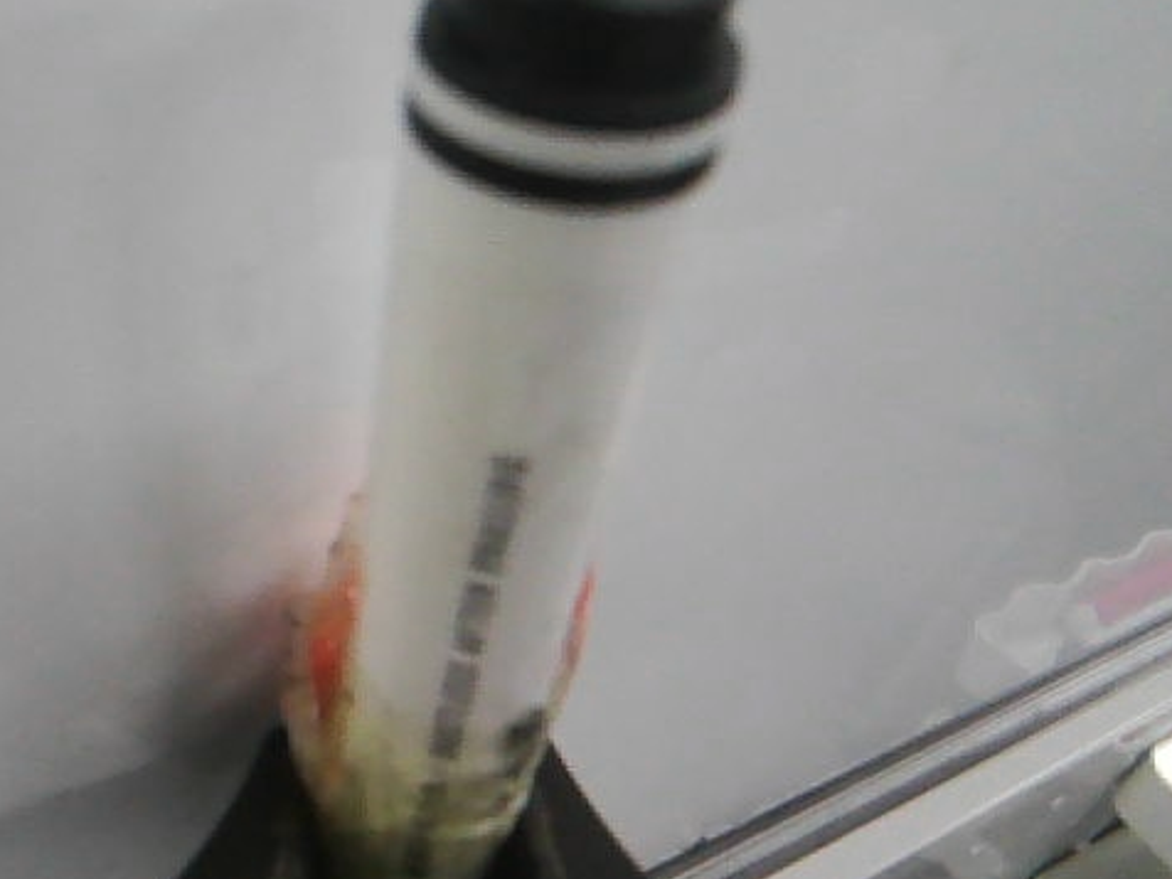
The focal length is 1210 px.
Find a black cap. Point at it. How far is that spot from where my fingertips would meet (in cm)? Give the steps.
Where the fingertips would meet: pixel (406, 817), depth ≈ 11.6 cm
Black cap: pixel (565, 28), depth ≈ 5.1 cm
Ahead = object depth - fingertip depth = 5.1 - 11.6 = -6.5 cm
Right of the fingertips ≈ 0.7 cm
Down from the fingertips ≈ -5.1 cm
Total distance = √(ahead² + right² + down²) = √((-6.5)² + 0.7² + (-5.1)²) = 8.3 cm
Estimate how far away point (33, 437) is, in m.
0.08
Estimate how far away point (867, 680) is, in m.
0.20
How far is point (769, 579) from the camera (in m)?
0.16
